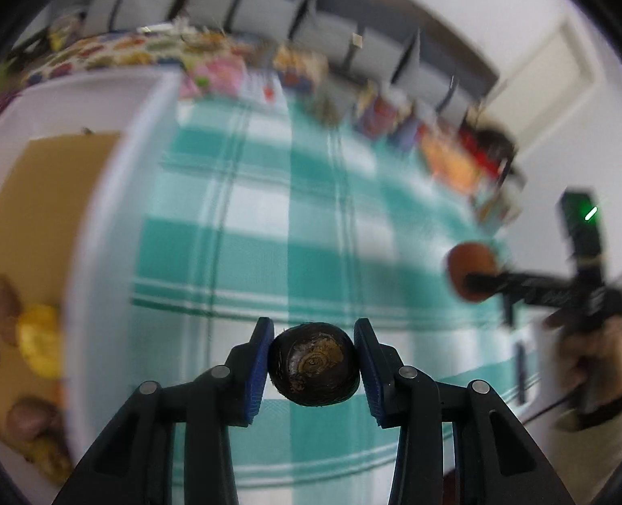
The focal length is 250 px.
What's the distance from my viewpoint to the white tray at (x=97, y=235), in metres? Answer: 0.14 metres
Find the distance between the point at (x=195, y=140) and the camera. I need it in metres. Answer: 0.31 metres
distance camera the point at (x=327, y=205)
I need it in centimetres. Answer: 35 centimetres
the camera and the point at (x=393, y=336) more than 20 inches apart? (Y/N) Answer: N
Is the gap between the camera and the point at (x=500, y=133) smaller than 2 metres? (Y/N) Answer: Y
